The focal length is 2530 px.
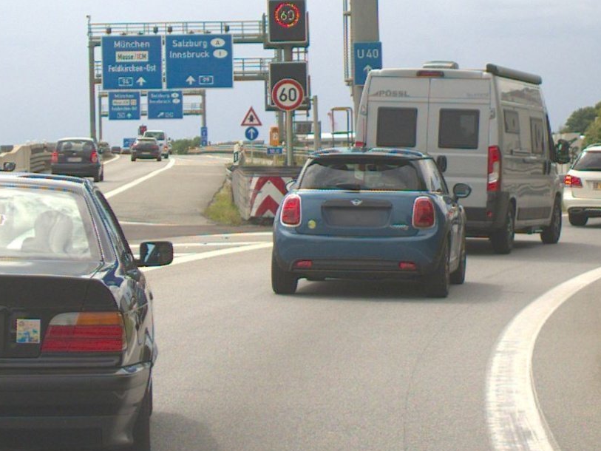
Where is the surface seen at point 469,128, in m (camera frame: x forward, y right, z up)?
(35.50, 2.35, 1.35)

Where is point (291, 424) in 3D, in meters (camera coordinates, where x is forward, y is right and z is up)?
(13.43, -0.05, -1.05)

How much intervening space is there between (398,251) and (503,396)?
9.24 meters

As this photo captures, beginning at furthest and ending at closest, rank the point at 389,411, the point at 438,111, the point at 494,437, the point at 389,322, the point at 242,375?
the point at 438,111
the point at 389,322
the point at 242,375
the point at 389,411
the point at 494,437

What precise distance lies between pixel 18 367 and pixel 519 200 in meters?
24.4

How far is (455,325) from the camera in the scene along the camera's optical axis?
20900mm

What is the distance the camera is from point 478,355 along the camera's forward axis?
1781 centimetres

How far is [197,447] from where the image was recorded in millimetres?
12298

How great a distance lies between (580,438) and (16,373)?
416 cm

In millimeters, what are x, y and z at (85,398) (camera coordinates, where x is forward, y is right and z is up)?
(9630, -818, -651)

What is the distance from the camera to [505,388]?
15.6 m

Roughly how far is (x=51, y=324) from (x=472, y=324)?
38.4ft

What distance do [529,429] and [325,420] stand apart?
1.13 metres

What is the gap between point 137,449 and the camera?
9.83 meters

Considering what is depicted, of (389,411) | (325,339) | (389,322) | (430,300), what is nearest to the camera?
(389,411)

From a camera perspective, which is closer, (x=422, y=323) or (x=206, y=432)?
(x=206, y=432)

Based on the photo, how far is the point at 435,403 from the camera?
14612mm

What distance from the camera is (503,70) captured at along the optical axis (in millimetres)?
33951

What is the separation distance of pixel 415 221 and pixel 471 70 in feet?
33.5

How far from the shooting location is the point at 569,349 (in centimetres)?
1859

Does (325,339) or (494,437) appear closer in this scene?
(494,437)

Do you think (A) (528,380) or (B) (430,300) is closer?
(A) (528,380)

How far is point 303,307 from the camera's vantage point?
22.6m
